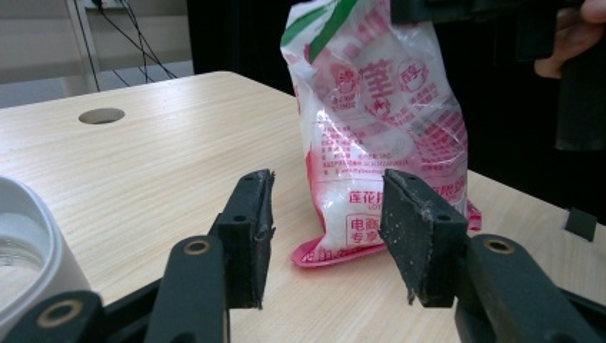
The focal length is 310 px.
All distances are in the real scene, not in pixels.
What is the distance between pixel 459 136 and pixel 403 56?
63 mm

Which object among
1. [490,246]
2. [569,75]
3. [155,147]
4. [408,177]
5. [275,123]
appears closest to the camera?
[490,246]

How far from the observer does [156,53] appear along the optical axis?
1.514 meters

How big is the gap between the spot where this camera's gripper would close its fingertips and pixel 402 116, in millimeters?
113

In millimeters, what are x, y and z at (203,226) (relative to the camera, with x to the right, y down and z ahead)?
(-78, 43, 244)

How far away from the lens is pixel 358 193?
0.210m

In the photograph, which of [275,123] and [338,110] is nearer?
[338,110]

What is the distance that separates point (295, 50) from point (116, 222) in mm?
185

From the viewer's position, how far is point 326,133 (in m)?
0.213

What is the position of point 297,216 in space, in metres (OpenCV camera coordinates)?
(-0.004, 0.039, 0.268)

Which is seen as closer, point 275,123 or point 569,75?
point 569,75

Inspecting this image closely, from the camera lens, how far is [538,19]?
161mm

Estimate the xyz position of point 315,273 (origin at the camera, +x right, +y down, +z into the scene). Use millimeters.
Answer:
(9, 72, 220)

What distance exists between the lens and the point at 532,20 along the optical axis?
161 mm

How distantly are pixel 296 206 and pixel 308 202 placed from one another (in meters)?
0.013

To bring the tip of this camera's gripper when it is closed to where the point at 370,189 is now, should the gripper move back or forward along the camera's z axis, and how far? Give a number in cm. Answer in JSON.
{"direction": "forward", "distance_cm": 9.6}

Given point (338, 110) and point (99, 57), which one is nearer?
point (338, 110)

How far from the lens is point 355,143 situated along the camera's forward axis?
21.2 cm

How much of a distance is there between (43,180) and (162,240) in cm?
13.2

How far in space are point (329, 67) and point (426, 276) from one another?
158 millimetres

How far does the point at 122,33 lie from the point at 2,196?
1586 millimetres

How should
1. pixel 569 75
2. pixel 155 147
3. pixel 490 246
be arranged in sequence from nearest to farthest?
1. pixel 490 246
2. pixel 569 75
3. pixel 155 147

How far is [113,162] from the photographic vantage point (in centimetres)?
30.0

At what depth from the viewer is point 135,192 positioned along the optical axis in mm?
268

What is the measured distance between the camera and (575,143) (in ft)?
0.609

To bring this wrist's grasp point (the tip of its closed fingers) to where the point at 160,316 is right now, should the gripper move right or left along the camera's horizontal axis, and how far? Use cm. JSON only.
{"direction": "left", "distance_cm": 3.3}

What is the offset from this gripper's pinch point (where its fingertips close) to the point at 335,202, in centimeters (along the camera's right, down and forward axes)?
(1.2, 1.3, 10.0)
